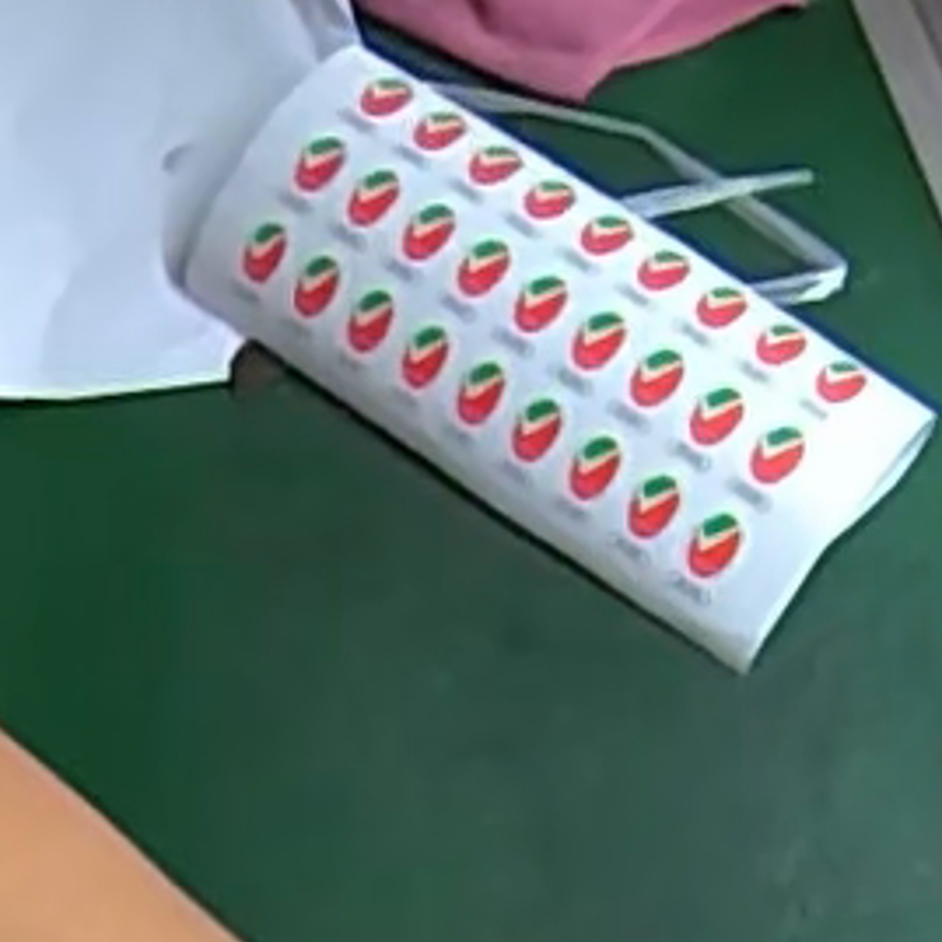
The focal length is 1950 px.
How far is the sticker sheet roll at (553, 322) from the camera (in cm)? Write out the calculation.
Edge pixels: (245, 137), (846, 535)
True size ≈ 22.3 cm
Size in the image = sqrt((846 - 245)^2 + (535 - 137)^2) = 721 px
Distance from the camera = focal length * true size / size in the image = 1950 * 22.3 / 721 = 60.3 cm
